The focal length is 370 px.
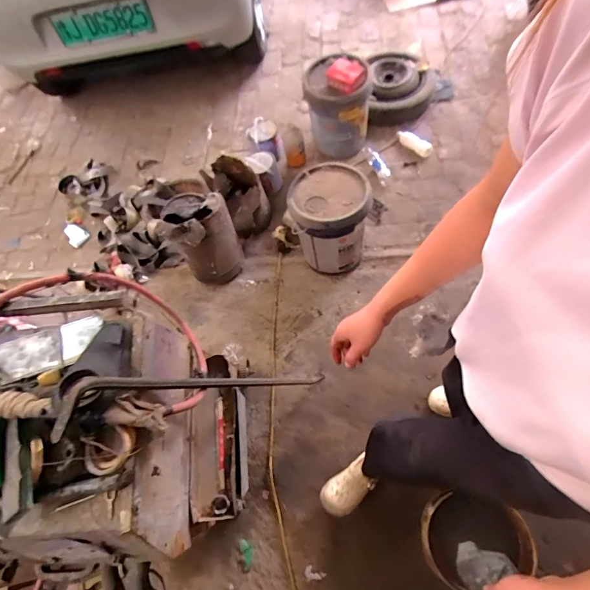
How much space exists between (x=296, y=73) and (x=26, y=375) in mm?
2127

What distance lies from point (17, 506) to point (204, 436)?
426 mm

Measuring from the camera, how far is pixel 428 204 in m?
1.69

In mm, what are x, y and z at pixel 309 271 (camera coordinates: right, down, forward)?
(62, -101, 1608)

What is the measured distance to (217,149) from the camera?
1953mm

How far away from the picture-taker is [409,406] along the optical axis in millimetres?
1321

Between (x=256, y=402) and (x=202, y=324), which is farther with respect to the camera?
(x=202, y=324)

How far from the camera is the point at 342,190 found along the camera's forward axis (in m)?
1.35

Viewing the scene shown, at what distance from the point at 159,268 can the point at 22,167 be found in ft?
3.16

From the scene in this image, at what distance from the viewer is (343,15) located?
2.28 m

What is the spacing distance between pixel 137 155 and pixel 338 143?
3.381 ft

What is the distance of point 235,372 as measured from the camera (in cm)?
140.0

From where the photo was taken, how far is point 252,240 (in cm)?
170.2

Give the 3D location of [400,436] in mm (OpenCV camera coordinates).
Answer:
(270, 361, 942)

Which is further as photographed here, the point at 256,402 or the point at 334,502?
the point at 256,402

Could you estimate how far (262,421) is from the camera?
137.0 centimetres

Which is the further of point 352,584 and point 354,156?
point 354,156

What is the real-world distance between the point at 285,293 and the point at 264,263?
177 mm

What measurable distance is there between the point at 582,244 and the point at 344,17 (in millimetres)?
2648

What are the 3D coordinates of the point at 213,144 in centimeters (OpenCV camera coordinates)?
(-41.6, -77.4, 194.5)

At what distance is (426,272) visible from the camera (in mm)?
511

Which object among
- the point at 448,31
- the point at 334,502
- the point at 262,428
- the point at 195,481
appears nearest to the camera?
the point at 195,481

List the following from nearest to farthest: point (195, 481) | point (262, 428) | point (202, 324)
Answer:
point (195, 481) < point (262, 428) < point (202, 324)
